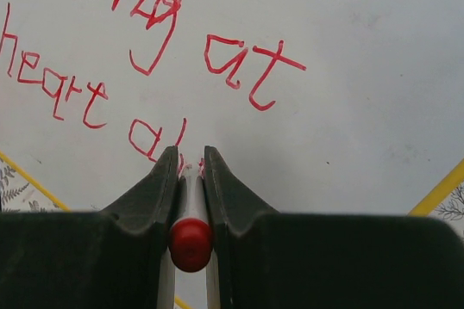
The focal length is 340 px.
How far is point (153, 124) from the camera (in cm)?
22.1
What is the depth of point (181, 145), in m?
0.217
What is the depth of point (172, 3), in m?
0.191
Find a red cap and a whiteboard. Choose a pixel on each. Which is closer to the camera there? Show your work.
Red cap: at (191, 236), depth ≈ 7.9 cm
Whiteboard: at (329, 87), depth ≈ 16.7 cm
Compare the depths: 7.9 < 16.7
Answer: red cap
